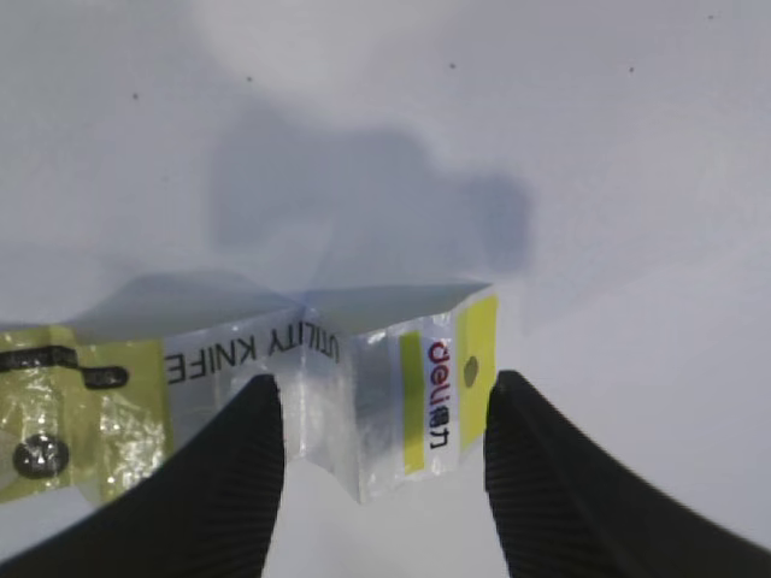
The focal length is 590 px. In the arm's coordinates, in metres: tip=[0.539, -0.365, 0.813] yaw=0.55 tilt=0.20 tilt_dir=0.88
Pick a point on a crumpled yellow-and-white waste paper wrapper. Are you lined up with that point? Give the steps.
Crumpled yellow-and-white waste paper wrapper: at (363, 385)
Where the gripper would land: (380, 387)
Offset right in the image ≈ -0.003 m
Offset up in the image ≈ 0.001 m
Image right, in the arm's axes = (cos(yaw), sin(yaw)) = (cos(0.55), sin(0.55)) = (0.853, 0.523)
Image up, in the arm's axes = (-sin(yaw), cos(yaw)) = (-0.523, 0.853)
Move = offset right × image right + offset up × image up = -0.003 × (0.853, 0.523) + 0.001 × (-0.523, 0.853) = (-0.003, -0.001) m
Target = tip + move = (0.539, -0.365) + (-0.003, -0.001) = (0.536, -0.366) m
Distance to move = √((-0.003)² + (-0.001)²) = 0.003 m
Lined up (within 0.02 m)? 0.003 < 0.02, so yes
